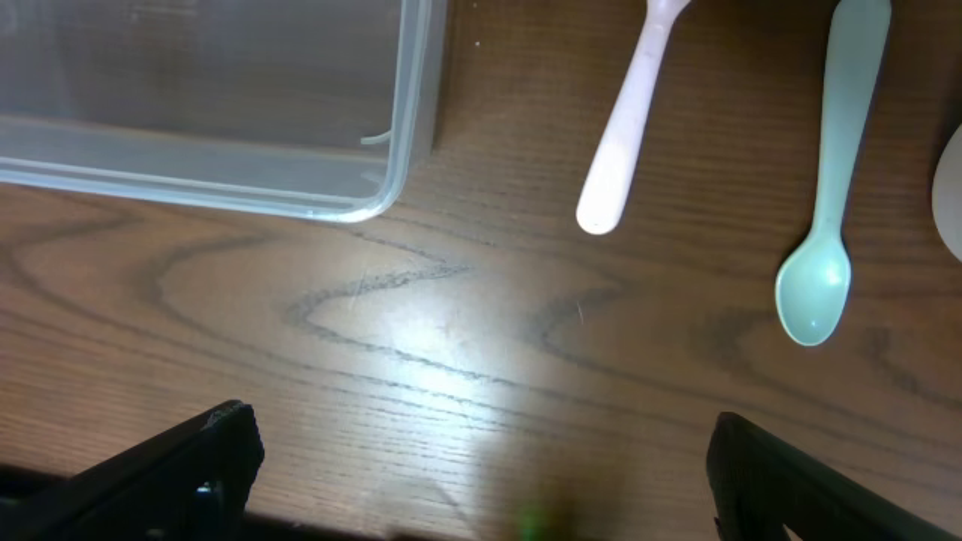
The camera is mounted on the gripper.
Can you tell me if the container near (x=226, y=104) is right or left of the spoon near (x=813, y=280) in this shot?
Answer:
Left
Picture-wise, does getting the container near (x=226, y=104) to the spoon near (x=813, y=280) require moving it down or up?
Answer:
Down
